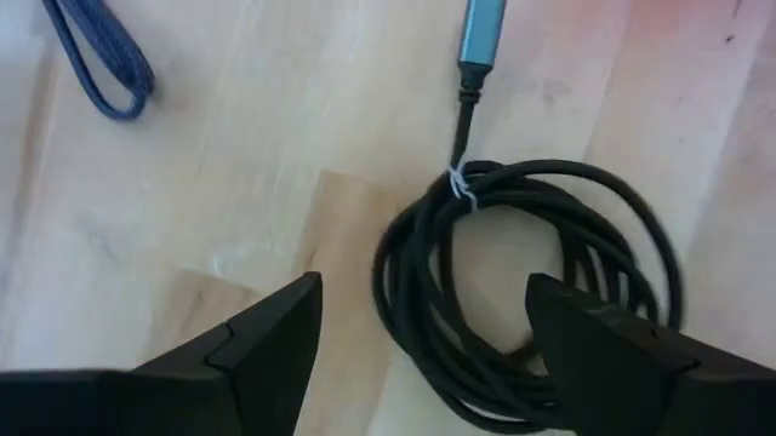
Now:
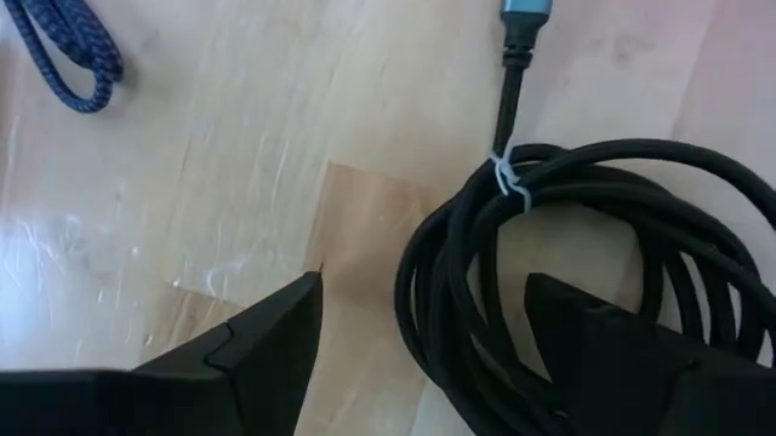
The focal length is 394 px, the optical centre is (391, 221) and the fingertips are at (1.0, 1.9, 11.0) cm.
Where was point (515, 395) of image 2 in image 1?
[465, 356]
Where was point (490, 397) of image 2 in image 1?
[446, 358]
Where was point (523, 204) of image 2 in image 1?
[471, 205]
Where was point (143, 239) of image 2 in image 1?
[160, 229]
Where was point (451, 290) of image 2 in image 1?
[417, 273]
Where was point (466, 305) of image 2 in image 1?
[427, 283]
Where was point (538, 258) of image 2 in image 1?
[484, 248]
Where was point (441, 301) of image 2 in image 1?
[408, 282]
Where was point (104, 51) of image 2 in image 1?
[143, 73]
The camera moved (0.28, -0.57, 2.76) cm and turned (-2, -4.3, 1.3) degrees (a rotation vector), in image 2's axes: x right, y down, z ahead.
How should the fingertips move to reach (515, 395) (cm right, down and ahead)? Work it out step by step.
Same point in image 1: (465, 356)
Lens distortion: small
Corrected for the turn = (465, 356) rotated by (2, 4.3, -1.3) degrees = (498, 341)
Disparity in y = 341 − 395 = -54 px
Pixels from centre = 341 − 221 = 120 px
Depth = (focal length × move down − pixels from centre × move ahead) ÷ disparity = (394 × (-0.57) − 120 × 2.76) ÷ (-54) = (-224.58 − 331.2) ÷ (-54) = -555.78 ÷ (-54) = 10.3 cm
Right of the camera = (x − centre x) × depth ÷ focal length = (515 − 391) × 10.3 ÷ 394 = 3.2 cm
Down from the camera = (y − centre y) × depth ÷ focal length = (395 − 221) × 10.3 ÷ 394 = 4.5 cm
Offset = (right, down, depth) − fingertips = (3.2, 4.5, 10.3) − (1.0, 1.9, 11.0) = (2.2, 2.6, -0.7) cm
Between the fingers? no
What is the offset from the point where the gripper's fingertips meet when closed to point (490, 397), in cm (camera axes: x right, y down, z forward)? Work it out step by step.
Same point in image 1: (446, 358)
Lens distortion: small
Corrected for the turn = (446, 358) rotated by (2, 4.3, -1.3) degrees = (479, 343)
Disparity in y = 343 − 397 = -54 px
Pixels from centre = 343 − 221 = 122 px
Depth = (focal length × move down − pixels from centre × move ahead) ÷ disparity = (394 × (-0.57) − 122 × 2.76) ÷ (-54) = (-224.58 − 336.72) ÷ (-54) = -561.3 ÷ (-54) = 10.4 cm
Right of the camera = (x − centre x) × depth ÷ focal length = (490 − 391) × 10.4 ÷ 394 = 2.6 cm
Down from the camera = (y − centre y) × depth ÷ focal length = (397 − 221) × 10.4 ÷ 394 = 4.6 cm
Offset = (right, down, depth) − fingertips = (2.6, 4.6, 10.4) − (1.0, 1.9, 11.0) = (1.6, 2.7, -0.6) cm
Between the fingers? no
